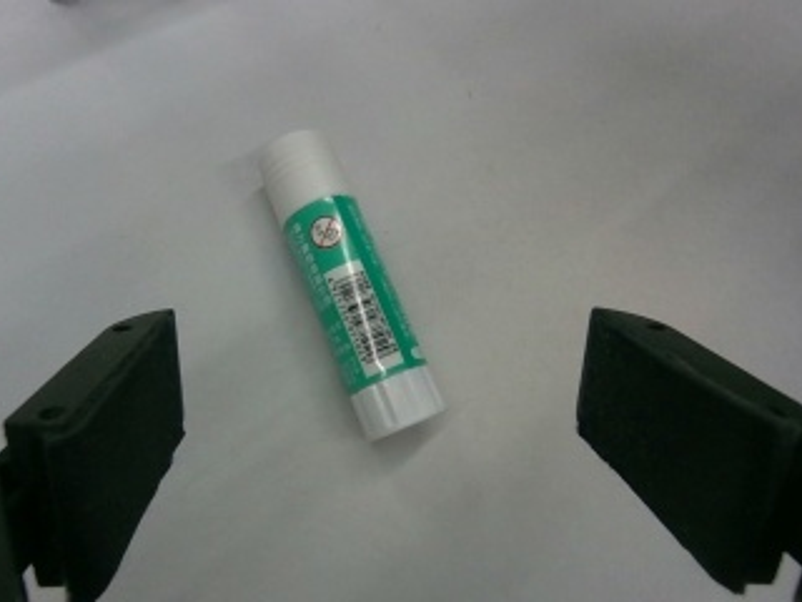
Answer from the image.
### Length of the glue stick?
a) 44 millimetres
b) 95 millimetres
b) 95 millimetres

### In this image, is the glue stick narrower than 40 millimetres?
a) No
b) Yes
b) Yes

